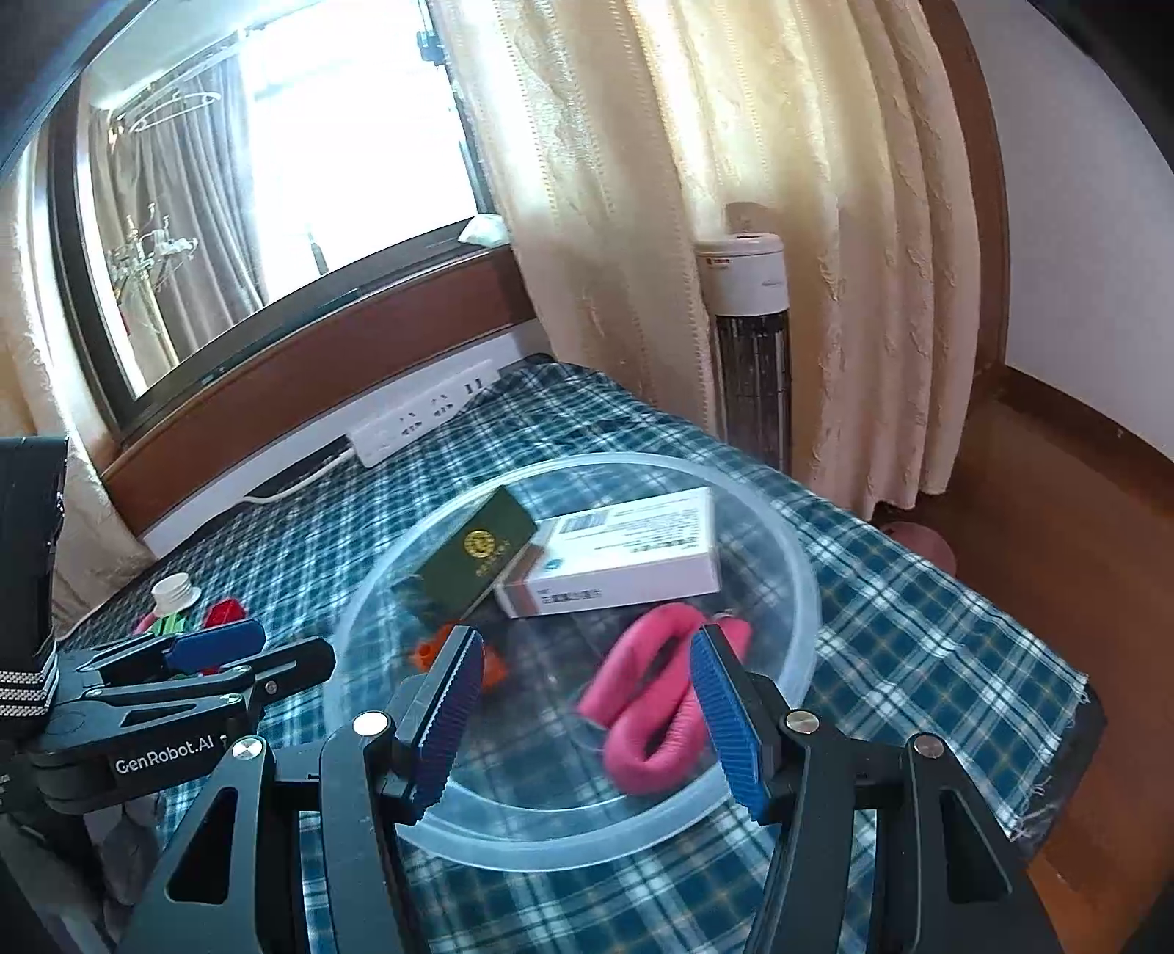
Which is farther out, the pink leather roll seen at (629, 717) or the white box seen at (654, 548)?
The more distant is the white box.
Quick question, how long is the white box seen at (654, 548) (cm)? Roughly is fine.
Probably 10 cm.
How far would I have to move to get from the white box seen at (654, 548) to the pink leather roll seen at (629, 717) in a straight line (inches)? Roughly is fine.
Best guess: 3 in.
